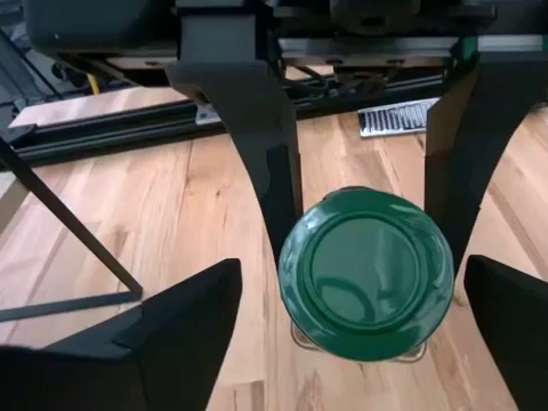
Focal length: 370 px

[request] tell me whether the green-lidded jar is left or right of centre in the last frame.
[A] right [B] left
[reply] [A] right
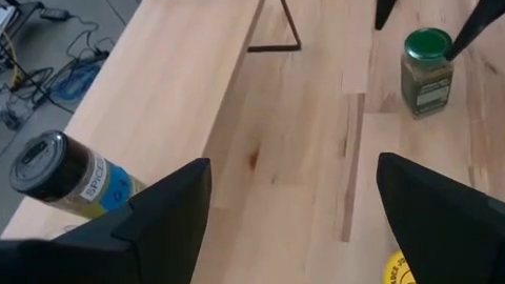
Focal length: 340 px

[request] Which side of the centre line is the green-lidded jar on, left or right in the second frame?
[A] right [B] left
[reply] [A] right
